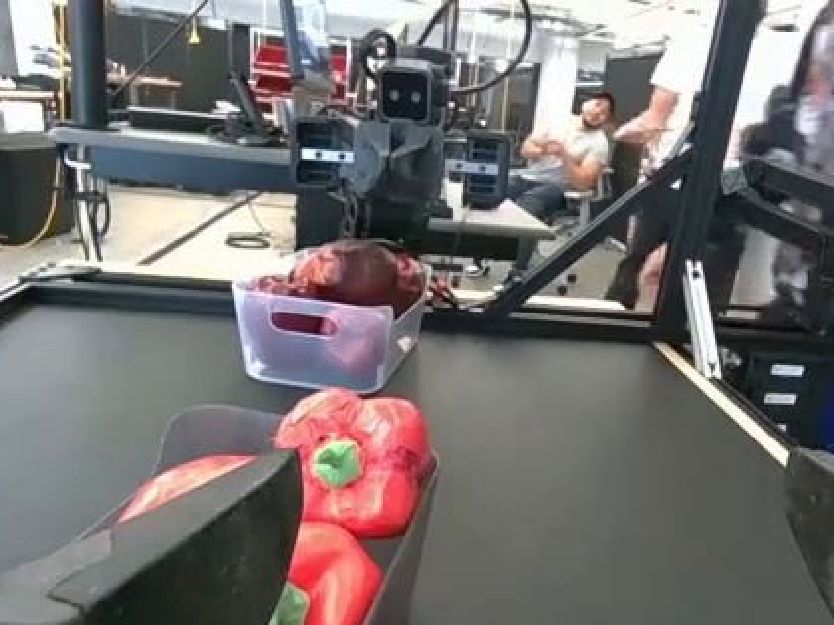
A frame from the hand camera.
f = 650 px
For the next grasp on the red pepper near (354, 435), shift left or shift right? Tell me briefly.
My answer: left.
How far must I push the gripper forward so the fingertips line up with the red pepper near (354, 435)? Tell me briefly.
About 14.8cm along the axis.
